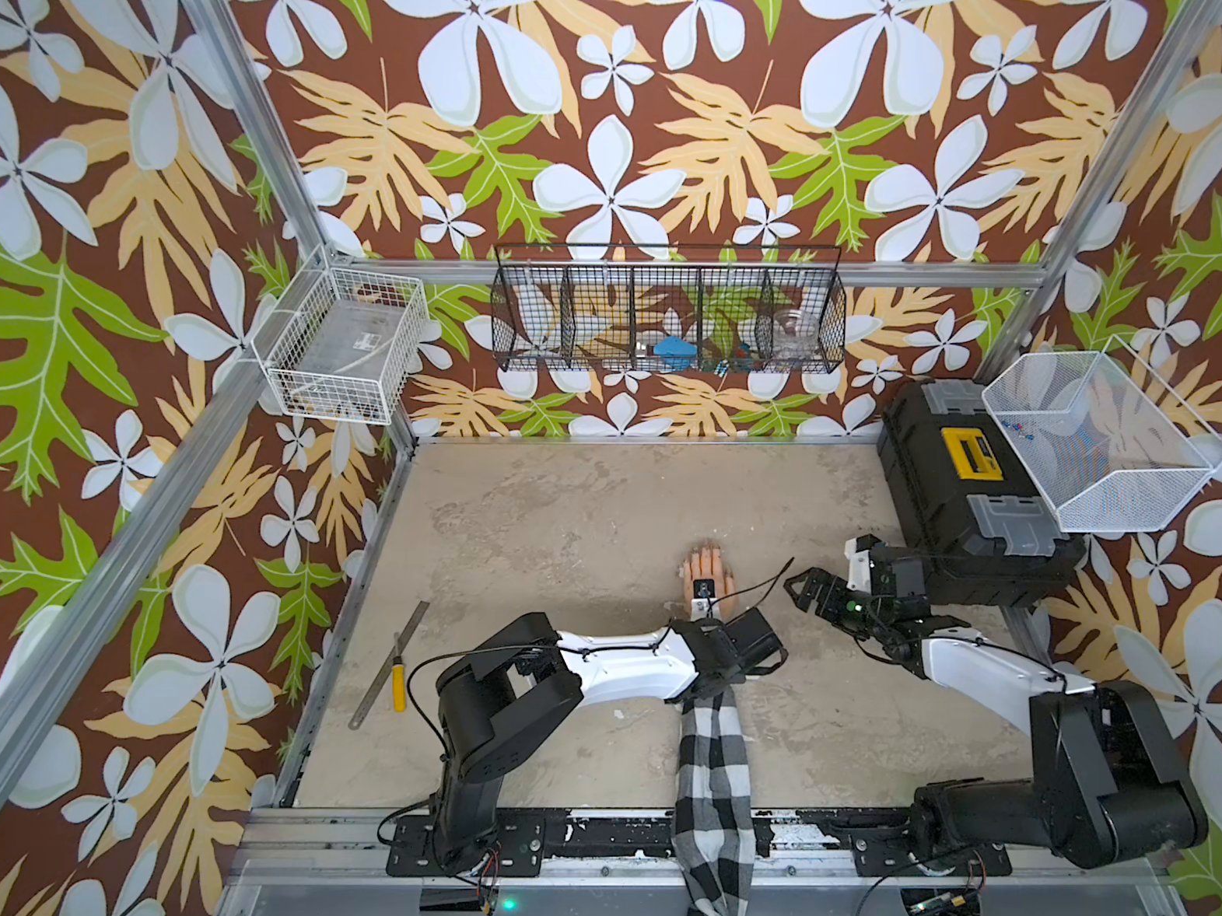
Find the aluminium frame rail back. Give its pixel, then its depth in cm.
(455, 272), 93.7 cm
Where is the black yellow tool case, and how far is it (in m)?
(977, 529), 0.869 m
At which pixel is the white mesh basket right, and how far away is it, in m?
(1103, 443), 0.845 m
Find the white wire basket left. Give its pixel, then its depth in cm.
(341, 344), 86.9 cm
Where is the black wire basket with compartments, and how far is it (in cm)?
(611, 308), 100.1 cm
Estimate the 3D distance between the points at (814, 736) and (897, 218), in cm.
81.4
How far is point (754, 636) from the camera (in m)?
0.688
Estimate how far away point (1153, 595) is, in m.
0.756
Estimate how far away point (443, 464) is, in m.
1.203
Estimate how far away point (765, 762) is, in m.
0.831
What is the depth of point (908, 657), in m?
0.676
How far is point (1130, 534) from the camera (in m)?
0.793
